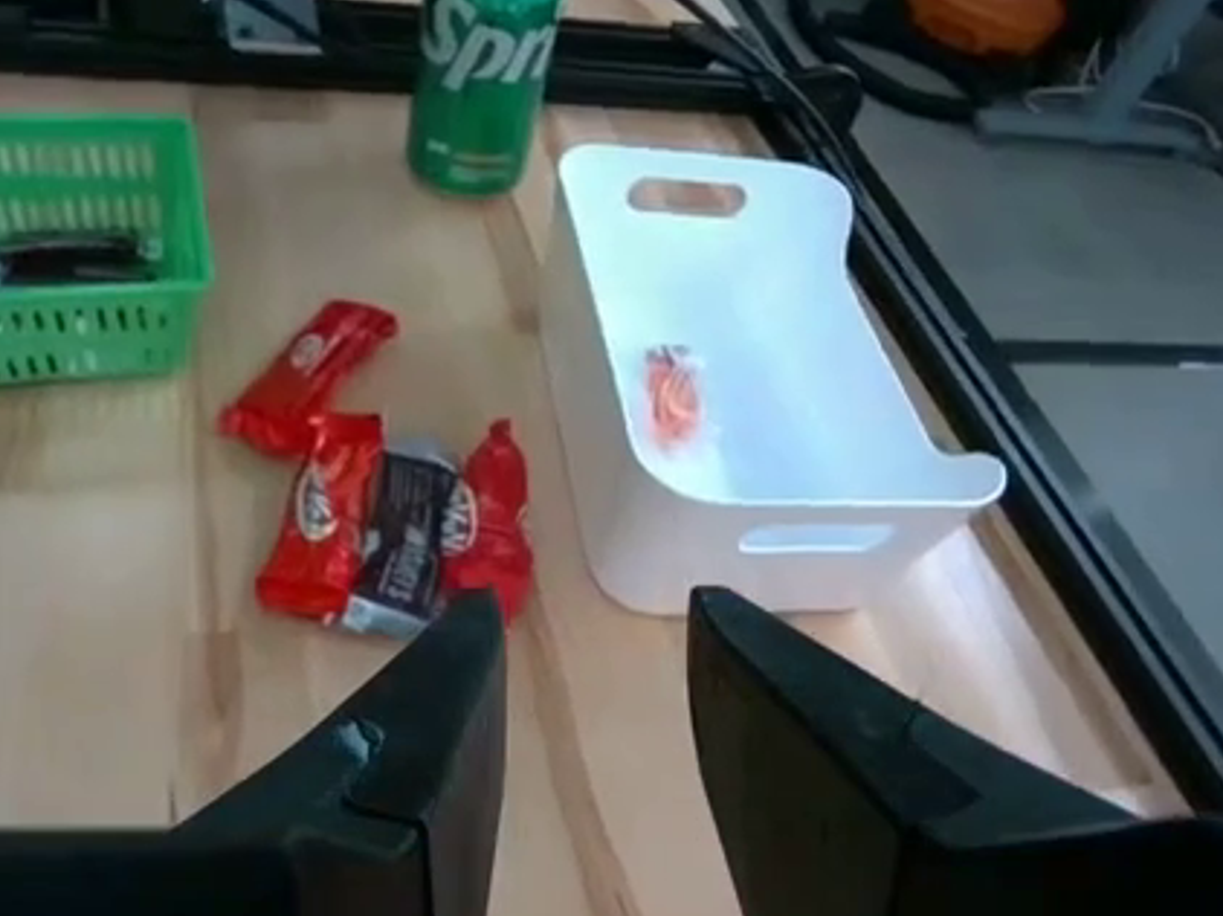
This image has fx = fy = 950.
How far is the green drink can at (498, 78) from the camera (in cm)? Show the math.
True size ≈ 6.2 cm
Endpoints: (417, 68), (547, 84)
Size in pixels = √((547 - 417)² + (84 - 68)²) = 131 px
Depth = focal length · true size / size in pixels = 950 · 6.2 / 131 = 45.0 cm
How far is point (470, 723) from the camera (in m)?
0.07
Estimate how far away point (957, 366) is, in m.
0.46
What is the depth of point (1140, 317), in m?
2.11
